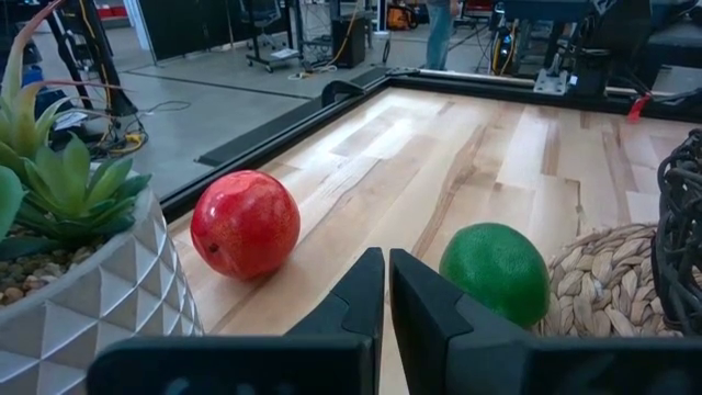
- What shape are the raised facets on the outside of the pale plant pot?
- Triangular
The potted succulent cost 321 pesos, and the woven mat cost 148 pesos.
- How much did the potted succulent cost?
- The potted succulent cost 321 pesos.
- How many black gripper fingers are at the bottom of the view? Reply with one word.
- Two
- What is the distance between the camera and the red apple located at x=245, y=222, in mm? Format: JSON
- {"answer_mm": 248}
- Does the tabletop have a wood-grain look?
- Yes, it does.
